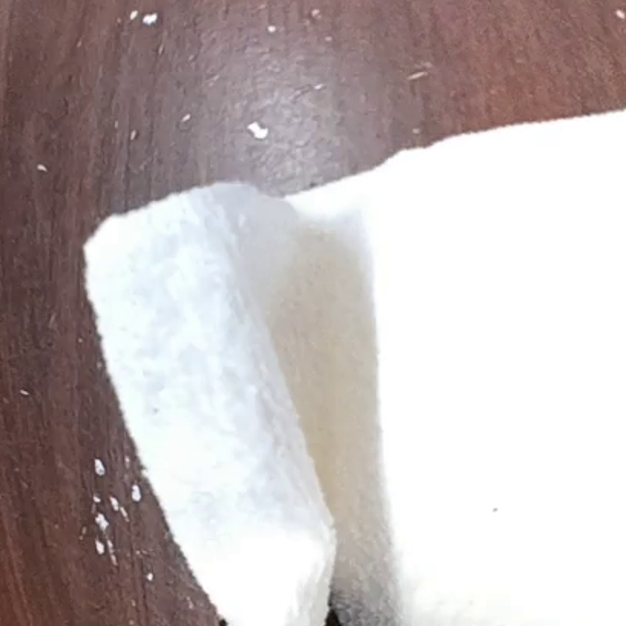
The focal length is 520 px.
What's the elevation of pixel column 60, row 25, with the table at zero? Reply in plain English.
Relative to the table, the height of pixel column 60, row 25 is 0.0 in.
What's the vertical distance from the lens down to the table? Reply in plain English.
The lens's height over the table is 3.5 in.
